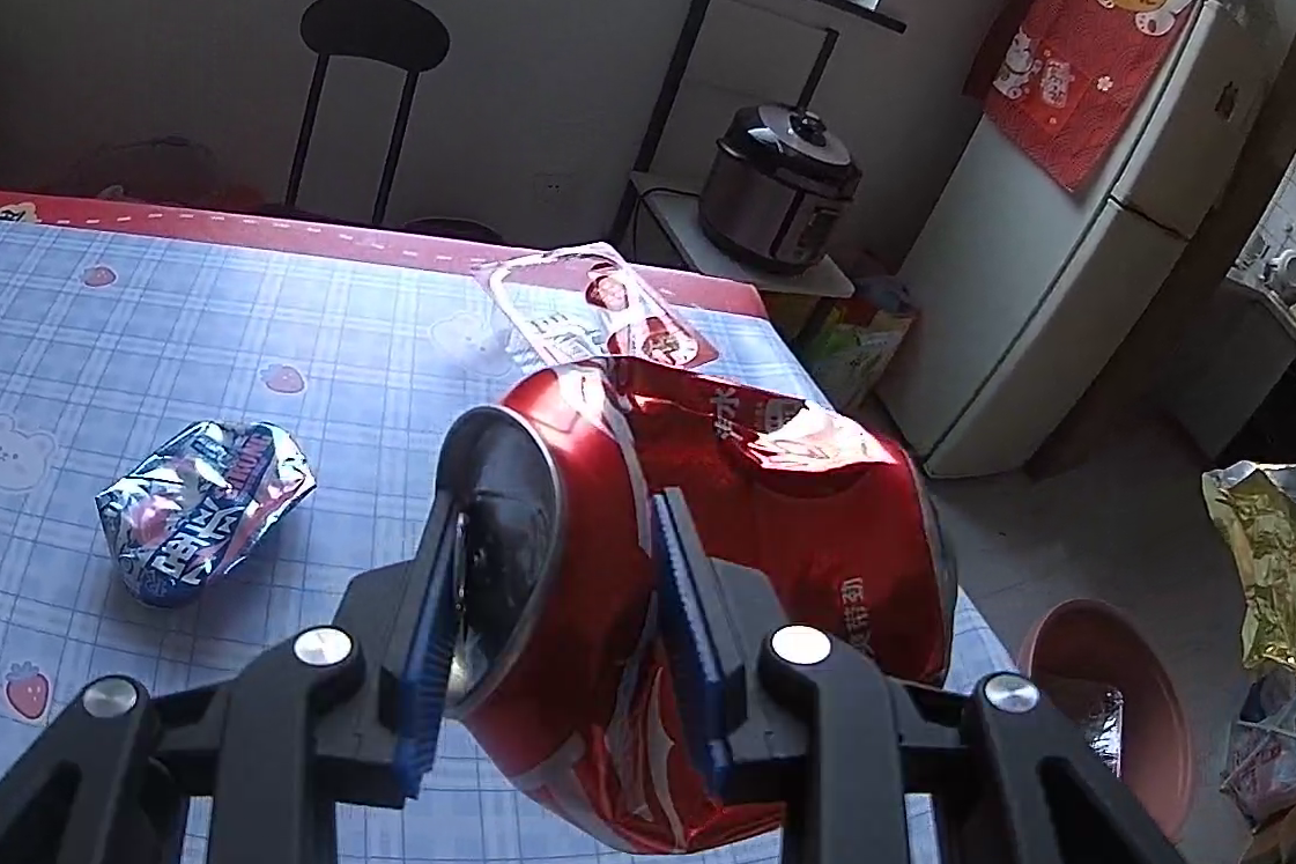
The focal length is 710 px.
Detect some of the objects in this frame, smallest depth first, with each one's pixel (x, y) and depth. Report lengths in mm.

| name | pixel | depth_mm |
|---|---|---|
| crumpled blue foil wrapper | [177, 524] | 314 |
| electric pressure cooker | [774, 194] | 1223 |

